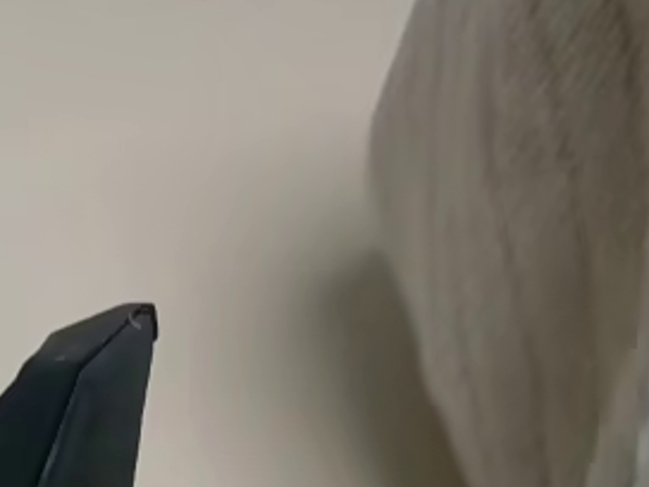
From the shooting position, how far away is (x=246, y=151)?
36.1 centimetres

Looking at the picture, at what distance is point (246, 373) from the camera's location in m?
0.269

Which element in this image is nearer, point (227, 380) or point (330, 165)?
point (227, 380)

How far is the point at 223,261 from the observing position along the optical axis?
12.09 inches

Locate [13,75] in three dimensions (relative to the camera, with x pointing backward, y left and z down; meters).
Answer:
(-0.375, 0.124, -0.067)

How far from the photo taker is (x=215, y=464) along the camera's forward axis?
0.242 m

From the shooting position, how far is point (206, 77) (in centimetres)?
40.0

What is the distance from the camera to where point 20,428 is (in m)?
0.088

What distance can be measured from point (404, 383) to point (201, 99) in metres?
0.166

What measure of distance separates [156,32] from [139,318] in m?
0.332

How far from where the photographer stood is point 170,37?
0.424 meters

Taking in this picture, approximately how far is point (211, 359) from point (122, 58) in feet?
0.588

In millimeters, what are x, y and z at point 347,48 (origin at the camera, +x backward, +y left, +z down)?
(-445, -11, -92)

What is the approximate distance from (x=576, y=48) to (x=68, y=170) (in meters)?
0.233

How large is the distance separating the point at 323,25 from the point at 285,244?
7.01 inches

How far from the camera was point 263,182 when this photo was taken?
346 mm

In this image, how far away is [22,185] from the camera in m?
0.321

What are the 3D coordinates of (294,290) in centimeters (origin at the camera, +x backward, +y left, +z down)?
(-30.1, 0.9, 1.5)

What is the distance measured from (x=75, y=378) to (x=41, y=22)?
0.349m
